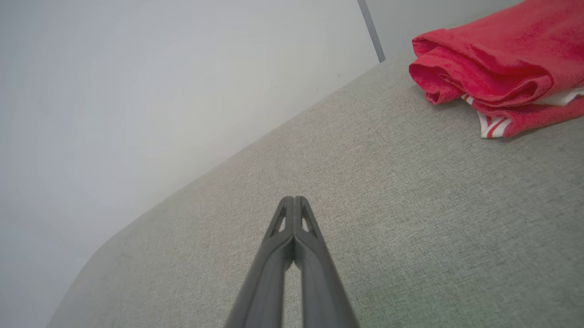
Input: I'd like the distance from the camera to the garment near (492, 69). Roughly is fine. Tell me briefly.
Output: The distance between the lens and the garment near (492, 69) is 7 in.
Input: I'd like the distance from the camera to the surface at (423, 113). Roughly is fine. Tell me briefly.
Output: The distance between the lens and the surface at (423, 113) is 9 in.
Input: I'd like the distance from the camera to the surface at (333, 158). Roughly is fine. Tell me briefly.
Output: The distance between the lens and the surface at (333, 158) is 10 in.
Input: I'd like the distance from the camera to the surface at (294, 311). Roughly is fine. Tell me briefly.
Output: The distance between the lens and the surface at (294, 311) is 6 in.
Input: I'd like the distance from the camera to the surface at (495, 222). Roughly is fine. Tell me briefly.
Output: The distance between the lens and the surface at (495, 222) is 5 in.
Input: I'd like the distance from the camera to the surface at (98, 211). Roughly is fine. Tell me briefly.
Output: The distance between the lens and the surface at (98, 211) is 28 in.
